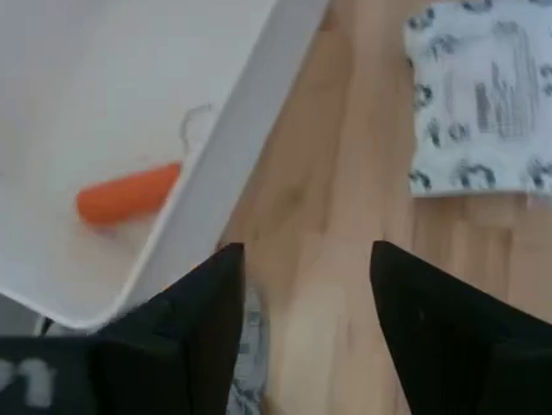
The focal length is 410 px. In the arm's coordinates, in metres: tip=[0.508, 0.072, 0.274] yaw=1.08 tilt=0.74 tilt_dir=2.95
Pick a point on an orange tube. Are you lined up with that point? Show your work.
Orange tube: pixel (128, 194)
Where the gripper would land if lowered vertically: (368, 317)
Error right in the image ≈ -0.211 m
Error up in the image ≈ 0.111 m
Image right, in the arm's axes = (cos(yaw), sin(yaw)) = (cos(1.08), sin(1.08)) = (0.471, 0.882)
Image up, in the arm's axes = (-sin(yaw), cos(yaw)) = (-0.882, 0.471)
Move = error right * image right + error up * image up = -0.211 * (0.471, 0.882) + 0.111 * (-0.882, 0.471) = (-0.197, -0.134) m
Goal = tip + move = (0.508, 0.072) + (-0.197, -0.134) = (0.311, -0.062) m
Length of the move = sqrt((-0.197)^2 + (-0.134)^2) = 0.238 m
Lined up (within 0.02 m)? 0.238 >= 0.02, so no
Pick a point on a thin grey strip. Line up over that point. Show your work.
Thin grey strip: pixel (182, 129)
Where the gripper would land if lowered vertically: (368, 317)
Error right in the image ≈ -0.167 m
Error up in the image ≈ 0.182 m
Image right, in the arm's axes = (cos(yaw), sin(yaw)) = (cos(1.08), sin(1.08)) = (0.471, 0.882)
Image up, in the arm's axes = (-sin(yaw), cos(yaw)) = (-0.882, 0.471)
Move = error right * image right + error up * image up = -0.167 * (0.471, 0.882) + 0.182 * (-0.882, 0.471) = (-0.239, -0.062) m
Goal = tip + move = (0.508, 0.072) + (-0.239, -0.062) = (0.269, 0.010) m
Length of the move = sqrt((-0.239)^2 + (-0.062)^2) = 0.247 m
Already lined up (within 0.02 m)? 0.247 >= 0.02, so no
